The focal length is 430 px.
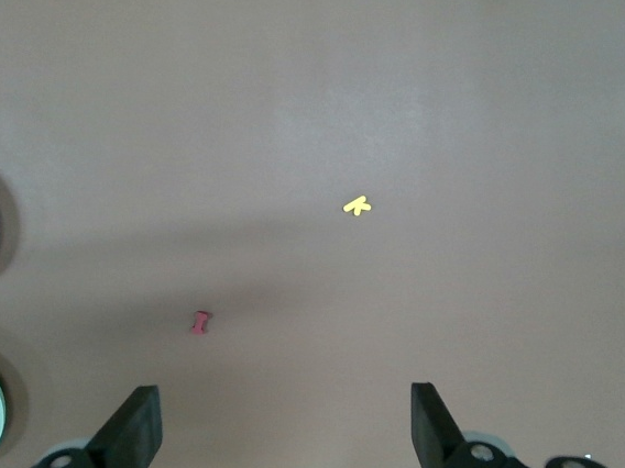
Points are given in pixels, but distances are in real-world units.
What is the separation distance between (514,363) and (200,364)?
45.7 cm

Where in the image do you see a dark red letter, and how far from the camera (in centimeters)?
(200, 322), 59.3 centimeters

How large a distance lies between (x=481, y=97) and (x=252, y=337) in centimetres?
45.5

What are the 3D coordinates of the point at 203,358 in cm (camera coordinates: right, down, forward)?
(-15.6, 17.8, 60.5)

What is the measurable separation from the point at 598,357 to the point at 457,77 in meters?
0.460

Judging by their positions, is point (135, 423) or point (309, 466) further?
point (309, 466)

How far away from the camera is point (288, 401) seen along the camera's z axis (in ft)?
2.029

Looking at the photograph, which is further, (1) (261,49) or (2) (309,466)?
(2) (309,466)

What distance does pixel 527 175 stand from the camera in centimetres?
58.2

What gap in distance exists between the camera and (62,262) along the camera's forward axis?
1.900 feet

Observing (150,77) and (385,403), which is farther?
(385,403)

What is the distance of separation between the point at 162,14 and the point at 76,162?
0.726 feet

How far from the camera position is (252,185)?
1.879 ft

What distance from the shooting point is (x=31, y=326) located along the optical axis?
591 mm

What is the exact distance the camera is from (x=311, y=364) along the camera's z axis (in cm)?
61.1

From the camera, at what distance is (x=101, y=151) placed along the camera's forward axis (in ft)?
1.838

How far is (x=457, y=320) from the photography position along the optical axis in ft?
1.997

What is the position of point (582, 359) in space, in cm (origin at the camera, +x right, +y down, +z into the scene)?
(40.1, 18.7, 62.3)
